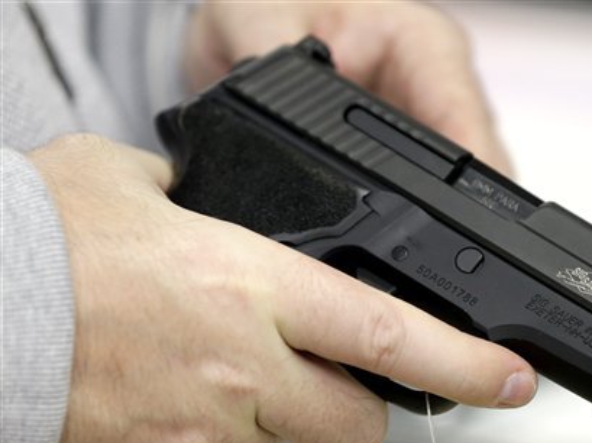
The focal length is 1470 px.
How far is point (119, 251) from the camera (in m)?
0.420
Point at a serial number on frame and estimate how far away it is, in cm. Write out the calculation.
Position in the image: (446, 285)
Endpoints: (417, 267), (476, 303)
Size in pixels = sqrt((476 - 417)^2 + (303 - 267)^2) = 69 px
Physical size ≈ 2.1 cm
Depth = focal length * physical size / size in pixels = 1470 * 2.1 / 69 = 44.7 cm
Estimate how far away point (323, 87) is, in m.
0.515
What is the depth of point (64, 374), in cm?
41.0
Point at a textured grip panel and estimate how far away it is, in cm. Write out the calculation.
Position in the image: (255, 177)
Endpoints: (183, 142), (345, 217)
Size in pixels = sqrt((345 - 183)^2 + (217 - 142)^2) = 179 px
Physical size ≈ 5.8 cm
Depth = focal length * physical size / size in pixels = 1470 * 5.8 / 179 = 47.6 cm
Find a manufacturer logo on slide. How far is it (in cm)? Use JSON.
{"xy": [585, 283], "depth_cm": 44.0}
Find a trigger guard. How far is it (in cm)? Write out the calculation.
Position in the image: (401, 393)
Endpoints: (345, 368), (447, 410)
Size in pixels = sqrt((447 - 345)^2 + (410 - 368)^2) = 110 px
Physical size ≈ 3.4 cm
Depth = focal length * physical size / size in pixels = 1470 * 3.4 / 110 = 45.4 cm
